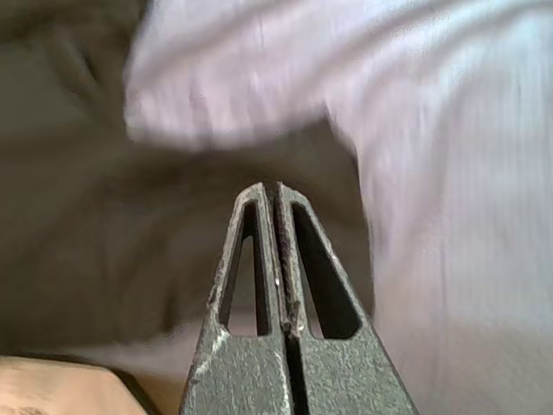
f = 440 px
Please compute the straight-line distance between the point at (497, 312) and the point at (194, 53). Give it in cm. -> roughly 31 cm
The point at (97, 105) — depth (cm)? -> Close to 36 cm.
Find out if the point at (511, 242) is farther than 20 cm from the camera
Answer yes or no. -> Yes.
Give the depth of the point at (497, 312) relative to the camera. Give it in cm. -> I'd say 33 cm.
Quick sanity check: the point at (209, 162) more than 58 cm out from the camera? Answer yes or no. -> No.
From where this photo was taken, how far away is the point at (513, 240) (cm)? -> Around 34 cm.
Depth reading at the point at (194, 53) (cm)? -> It's about 37 cm away.
The point at (511, 242) and the point at (97, 105): distance (cm)? -> I'd say 34 cm.
